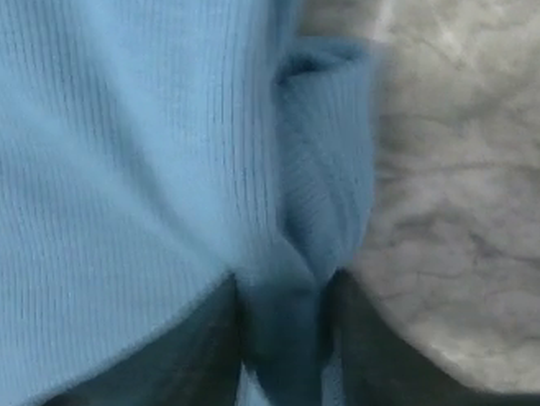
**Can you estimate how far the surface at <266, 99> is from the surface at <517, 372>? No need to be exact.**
9 cm

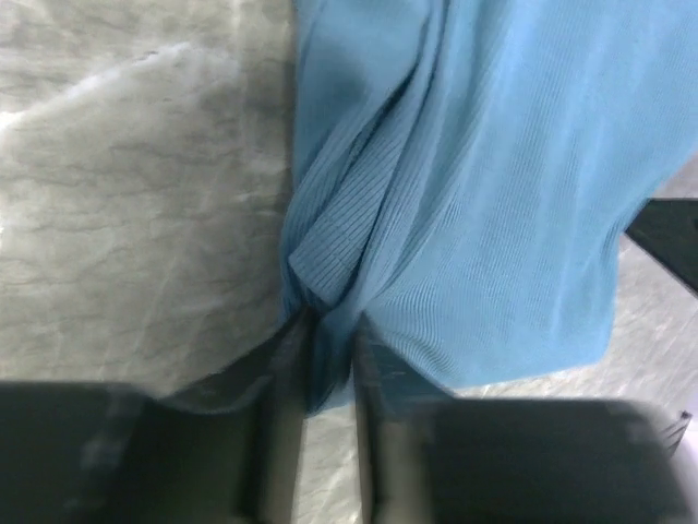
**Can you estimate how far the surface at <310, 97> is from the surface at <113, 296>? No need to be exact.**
8 cm

